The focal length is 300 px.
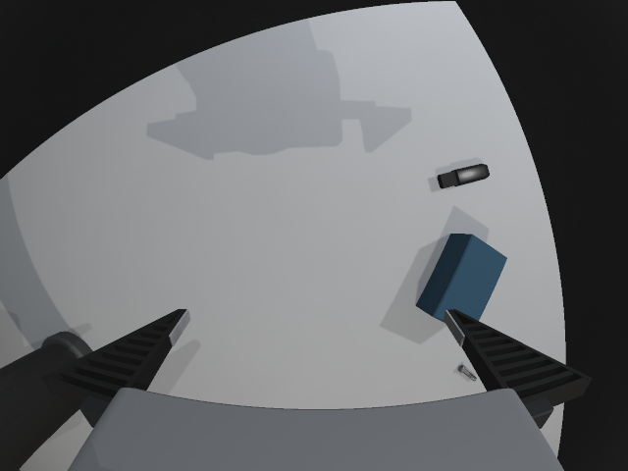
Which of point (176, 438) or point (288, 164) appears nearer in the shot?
point (176, 438)

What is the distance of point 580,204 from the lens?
0.92 meters

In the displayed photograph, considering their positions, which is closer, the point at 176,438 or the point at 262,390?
the point at 176,438

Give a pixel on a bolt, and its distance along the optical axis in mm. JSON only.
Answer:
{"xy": [466, 372], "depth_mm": 252}

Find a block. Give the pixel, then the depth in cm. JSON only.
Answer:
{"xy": [462, 278], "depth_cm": 21.5}

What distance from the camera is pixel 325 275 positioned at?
24.9cm

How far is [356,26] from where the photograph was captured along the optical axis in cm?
24.5

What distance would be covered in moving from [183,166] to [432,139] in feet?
0.74

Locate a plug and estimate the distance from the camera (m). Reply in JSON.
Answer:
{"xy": [463, 176], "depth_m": 0.241}

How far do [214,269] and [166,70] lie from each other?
0.20 metres

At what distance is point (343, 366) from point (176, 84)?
305mm

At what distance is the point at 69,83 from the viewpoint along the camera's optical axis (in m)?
0.80

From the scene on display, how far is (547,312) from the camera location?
0.866ft

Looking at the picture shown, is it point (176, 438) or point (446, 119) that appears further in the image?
point (446, 119)

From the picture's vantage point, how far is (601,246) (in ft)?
3.07

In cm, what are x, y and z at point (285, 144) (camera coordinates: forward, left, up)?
(24.4, 2.5, 7.7)

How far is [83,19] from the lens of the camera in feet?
2.58

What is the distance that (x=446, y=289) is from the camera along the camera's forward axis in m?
0.21

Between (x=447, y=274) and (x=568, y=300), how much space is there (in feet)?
4.03

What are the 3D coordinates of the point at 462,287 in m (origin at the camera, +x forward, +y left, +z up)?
(0.215, -0.118, -0.042)
